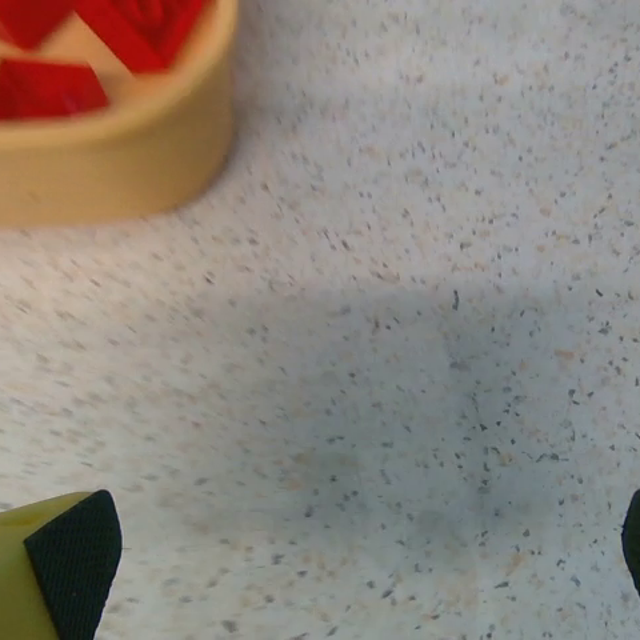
> how much to move the arm left or right and up or down so it lines up with the red lego at (22, 23)
Left 135 mm, up 89 mm.
> Can you confirm the orange tray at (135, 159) lies to the right of the end effector?
No.
> Give the up/down error between the gripper's forward axis and the orange tray, measured in the wrist camera view.
Up 48 mm.
> gripper-frame offset to the small red plastic brick at (31, 87)?
Left 117 mm, up 67 mm, forward 129 mm.
> how far is the red lego at (22, 23) in front of gripper along the direction its pointing
163 mm.
> if the hand moves 60 mm straight ahead, does it still fall short of the orange tray
Yes.
